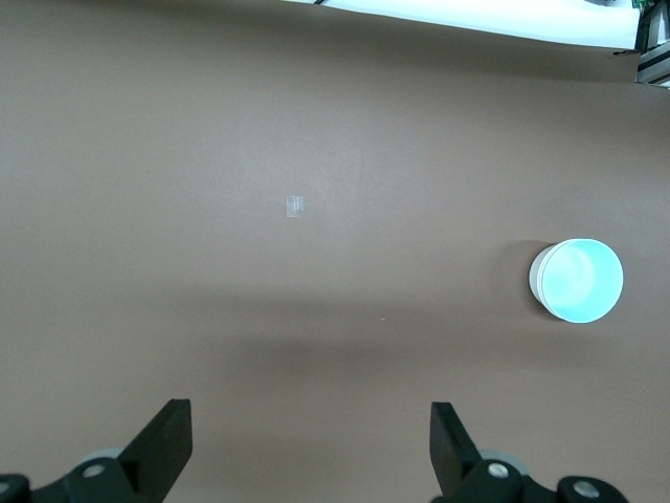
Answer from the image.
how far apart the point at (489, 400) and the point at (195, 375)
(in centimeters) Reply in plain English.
The vector from the point at (489, 400) to the point at (195, 375) has a length of 44.7 cm.
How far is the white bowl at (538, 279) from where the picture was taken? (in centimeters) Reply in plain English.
Seen from the camera, the white bowl at (538, 279) lies at a depth of 58.9 cm.
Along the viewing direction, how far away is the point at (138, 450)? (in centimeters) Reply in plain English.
The distance from the camera to the point at (138, 450) is 11.5 cm.
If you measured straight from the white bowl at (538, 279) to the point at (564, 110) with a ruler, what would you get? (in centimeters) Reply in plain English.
distance from the white bowl at (538, 279) to the point at (564, 110) is roughly 25.5 cm
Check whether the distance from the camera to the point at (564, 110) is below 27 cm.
No.
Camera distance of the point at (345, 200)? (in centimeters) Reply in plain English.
The camera is separated from the point at (345, 200) by 58.9 cm.
